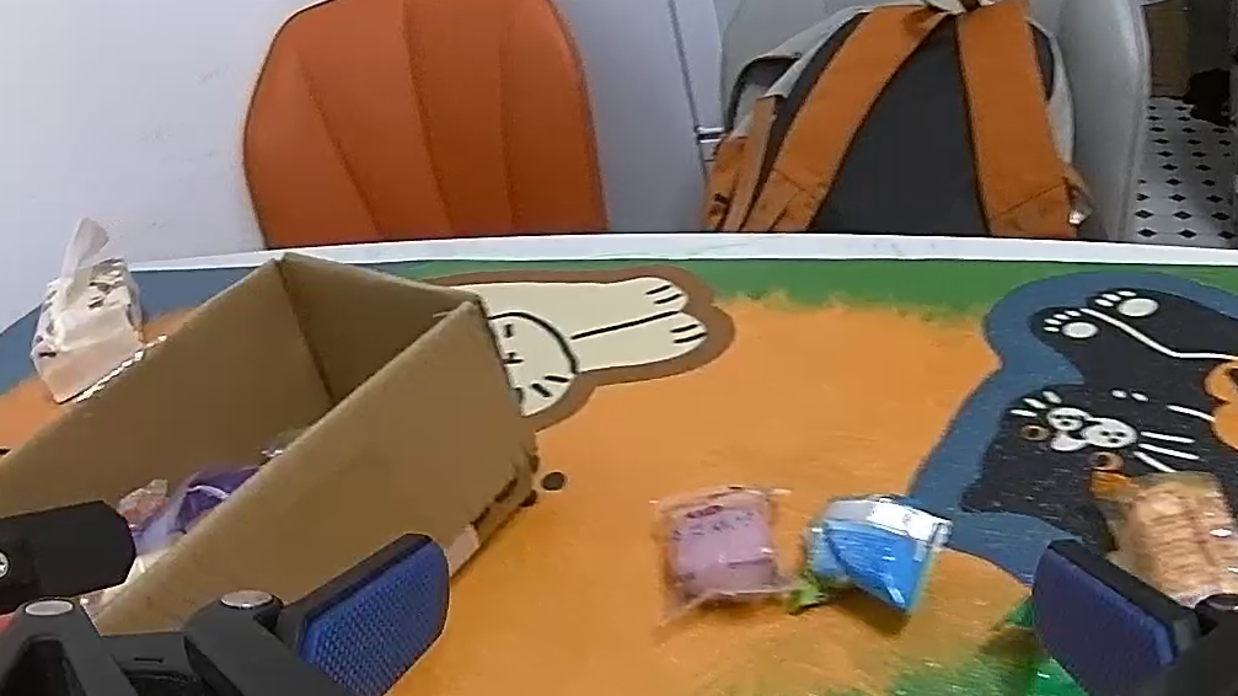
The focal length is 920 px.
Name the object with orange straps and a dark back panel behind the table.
A backpack
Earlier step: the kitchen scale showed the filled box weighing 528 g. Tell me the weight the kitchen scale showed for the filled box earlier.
The scale showed 528 g.
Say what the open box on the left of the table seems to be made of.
Brown cardboard
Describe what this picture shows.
A gripper reaches over a colourful table painted with cartoon animals, with an open box and several small wrapped packets on it, and chairs and a backpack behind.
